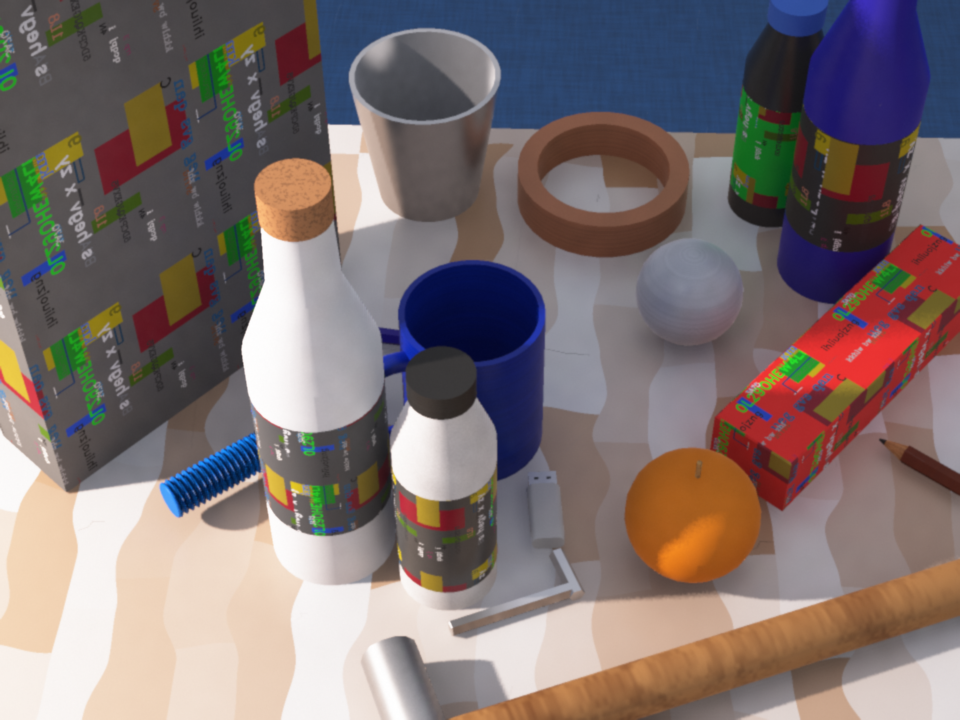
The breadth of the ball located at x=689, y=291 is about 2.2 in.
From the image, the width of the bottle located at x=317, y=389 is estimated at 2.3 in.
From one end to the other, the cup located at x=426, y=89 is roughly 4.2 in.
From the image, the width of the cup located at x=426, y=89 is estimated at 3.0 in.
